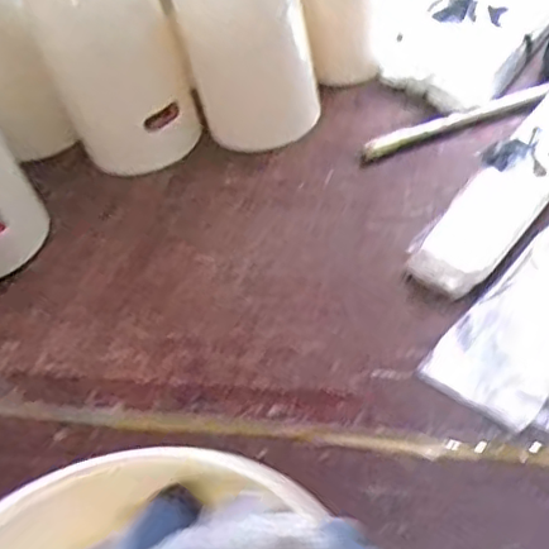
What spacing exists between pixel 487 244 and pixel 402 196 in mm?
126

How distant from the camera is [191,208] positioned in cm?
79.1

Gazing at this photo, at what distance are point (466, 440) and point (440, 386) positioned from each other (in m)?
0.052

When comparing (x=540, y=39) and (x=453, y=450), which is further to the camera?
(x=540, y=39)

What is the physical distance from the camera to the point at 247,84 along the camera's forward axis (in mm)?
806

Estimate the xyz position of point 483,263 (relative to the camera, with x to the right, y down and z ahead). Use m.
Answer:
(0.191, -0.010, 0.653)

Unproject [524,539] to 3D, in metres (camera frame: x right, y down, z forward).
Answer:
(0.181, 0.192, 0.512)

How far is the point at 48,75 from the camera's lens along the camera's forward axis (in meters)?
0.800

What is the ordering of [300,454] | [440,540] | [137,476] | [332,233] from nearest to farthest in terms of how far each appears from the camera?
[137,476] < [440,540] < [300,454] < [332,233]

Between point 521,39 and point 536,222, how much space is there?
0.951 ft

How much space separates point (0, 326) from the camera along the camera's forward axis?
0.693 m

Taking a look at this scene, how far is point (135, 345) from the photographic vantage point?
27.22 inches

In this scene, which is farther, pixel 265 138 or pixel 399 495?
pixel 265 138

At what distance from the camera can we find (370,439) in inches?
23.14

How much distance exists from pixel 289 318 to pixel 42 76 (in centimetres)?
36.2

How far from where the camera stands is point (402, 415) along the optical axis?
59.3 centimetres

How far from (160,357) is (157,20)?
1.096 feet

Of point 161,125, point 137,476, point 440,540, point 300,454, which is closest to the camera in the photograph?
point 137,476

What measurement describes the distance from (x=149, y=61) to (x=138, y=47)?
17 millimetres

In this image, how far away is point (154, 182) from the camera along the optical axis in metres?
0.818

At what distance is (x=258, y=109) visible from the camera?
82.3 cm

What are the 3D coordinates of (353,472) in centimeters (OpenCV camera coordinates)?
(6.3, 15.5, 57.2)

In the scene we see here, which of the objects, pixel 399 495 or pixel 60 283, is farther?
pixel 60 283
